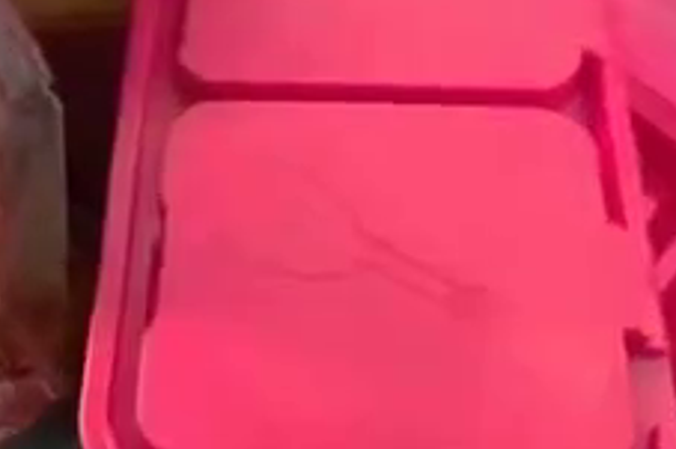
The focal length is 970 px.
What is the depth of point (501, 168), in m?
0.083
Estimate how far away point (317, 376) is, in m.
0.076
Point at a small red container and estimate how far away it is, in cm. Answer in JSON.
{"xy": [379, 423], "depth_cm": 7.4}
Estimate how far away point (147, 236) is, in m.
0.084
